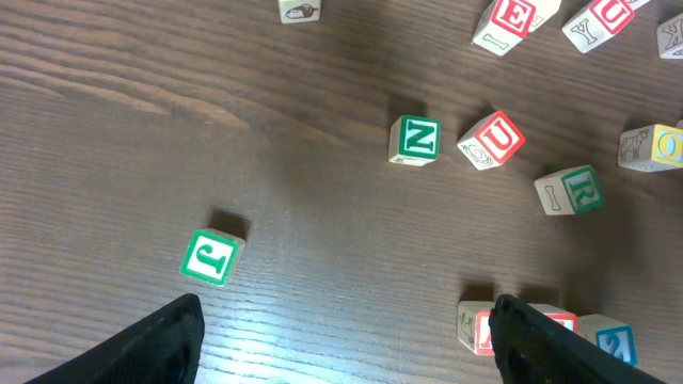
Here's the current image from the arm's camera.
if the hand moves 30 centimetres straight ahead, does it still fall short of the cube at 570,192

no

How far does the TCP still need to travel forward to reach the level of the block at 217,246? No need to be exact. Say it as you would aloud.

eleven centimetres

